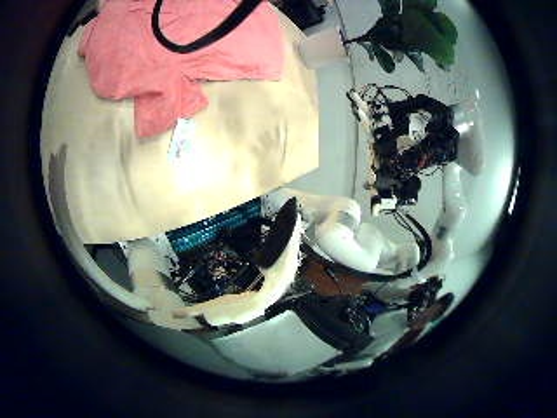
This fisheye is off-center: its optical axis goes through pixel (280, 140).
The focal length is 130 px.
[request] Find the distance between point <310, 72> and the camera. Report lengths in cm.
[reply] It's about 65.5 cm away.
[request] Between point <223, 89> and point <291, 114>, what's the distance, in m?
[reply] roughly 0.288 m
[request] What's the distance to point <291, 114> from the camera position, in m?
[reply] 0.517 m or so.
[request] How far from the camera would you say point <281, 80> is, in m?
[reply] The camera is 0.465 m from point <281, 80>.
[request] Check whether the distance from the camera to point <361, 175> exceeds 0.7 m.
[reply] Yes
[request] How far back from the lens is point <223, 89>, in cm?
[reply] That's 29.5 cm.
